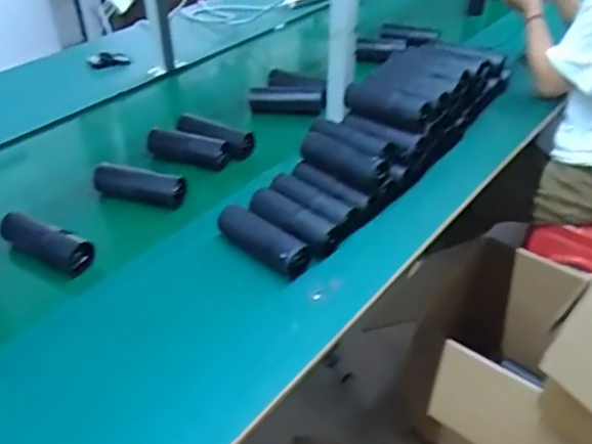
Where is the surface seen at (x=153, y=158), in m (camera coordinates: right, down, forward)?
(-0.298, -0.134, 1.211)

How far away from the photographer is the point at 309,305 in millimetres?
855

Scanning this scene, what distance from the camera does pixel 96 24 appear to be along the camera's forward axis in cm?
248.6

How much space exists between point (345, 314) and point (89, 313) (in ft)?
1.302

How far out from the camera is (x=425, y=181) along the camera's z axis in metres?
1.124

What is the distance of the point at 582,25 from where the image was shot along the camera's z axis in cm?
129.4

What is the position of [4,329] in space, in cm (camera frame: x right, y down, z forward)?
(-41.8, 15.5, 83.2)

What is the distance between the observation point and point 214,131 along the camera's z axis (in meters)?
1.164

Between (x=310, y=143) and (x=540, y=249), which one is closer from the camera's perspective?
(x=310, y=143)

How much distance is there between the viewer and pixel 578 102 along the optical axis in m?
1.444

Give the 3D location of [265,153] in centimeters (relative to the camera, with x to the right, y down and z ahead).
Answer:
(-6.9, -15.5, 132.2)

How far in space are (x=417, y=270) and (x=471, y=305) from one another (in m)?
0.177

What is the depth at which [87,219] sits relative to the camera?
107.7 centimetres

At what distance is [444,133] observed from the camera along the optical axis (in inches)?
45.34

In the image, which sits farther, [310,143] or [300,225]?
[310,143]

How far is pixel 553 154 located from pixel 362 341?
707mm

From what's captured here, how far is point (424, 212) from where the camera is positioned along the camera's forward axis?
102.4cm

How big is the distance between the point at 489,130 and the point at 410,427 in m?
0.756

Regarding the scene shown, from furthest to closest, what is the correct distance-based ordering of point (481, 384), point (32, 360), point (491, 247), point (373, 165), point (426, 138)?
point (491, 247) > point (481, 384) > point (426, 138) > point (373, 165) > point (32, 360)

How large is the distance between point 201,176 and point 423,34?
2.711 ft

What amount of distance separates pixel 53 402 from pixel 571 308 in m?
0.796

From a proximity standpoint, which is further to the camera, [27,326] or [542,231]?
[542,231]

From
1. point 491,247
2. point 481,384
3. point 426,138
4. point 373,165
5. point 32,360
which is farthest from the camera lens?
point 491,247
